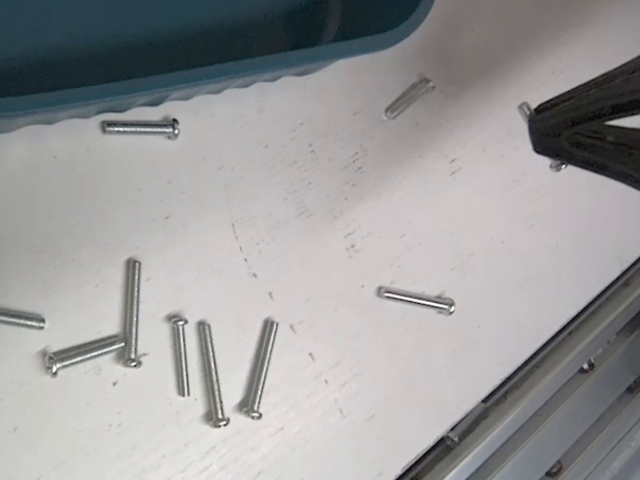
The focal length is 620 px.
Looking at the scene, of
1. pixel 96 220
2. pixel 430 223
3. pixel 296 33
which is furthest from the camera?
pixel 430 223

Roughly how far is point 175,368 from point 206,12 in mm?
158

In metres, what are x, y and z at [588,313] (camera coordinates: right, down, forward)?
(0.157, 0.042, 0.410)

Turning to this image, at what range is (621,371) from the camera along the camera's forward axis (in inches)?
16.40

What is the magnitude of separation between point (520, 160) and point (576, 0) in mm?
120

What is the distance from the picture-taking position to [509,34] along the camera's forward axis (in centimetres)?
40.3

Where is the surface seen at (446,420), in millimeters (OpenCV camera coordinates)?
(63, 89, 343)

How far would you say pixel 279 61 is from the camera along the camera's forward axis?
23.7 centimetres

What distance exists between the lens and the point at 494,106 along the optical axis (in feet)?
1.28

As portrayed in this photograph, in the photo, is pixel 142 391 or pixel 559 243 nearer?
pixel 142 391

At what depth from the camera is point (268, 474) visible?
0.939ft

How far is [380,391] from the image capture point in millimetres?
324

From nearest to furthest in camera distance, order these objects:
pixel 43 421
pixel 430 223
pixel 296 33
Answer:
pixel 43 421 < pixel 296 33 < pixel 430 223

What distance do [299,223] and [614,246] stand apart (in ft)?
0.74

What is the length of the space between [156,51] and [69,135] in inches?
2.22

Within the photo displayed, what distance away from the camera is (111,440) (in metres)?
0.25

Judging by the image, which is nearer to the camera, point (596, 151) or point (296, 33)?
point (596, 151)

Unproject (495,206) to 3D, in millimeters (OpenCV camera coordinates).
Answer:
(96, -18, 380)

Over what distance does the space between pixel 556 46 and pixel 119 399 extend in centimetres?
33.6

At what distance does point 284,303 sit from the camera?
0.30 metres

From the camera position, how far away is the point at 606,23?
45.2 cm

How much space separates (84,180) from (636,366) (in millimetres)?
351

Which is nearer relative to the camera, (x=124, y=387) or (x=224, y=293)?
(x=124, y=387)
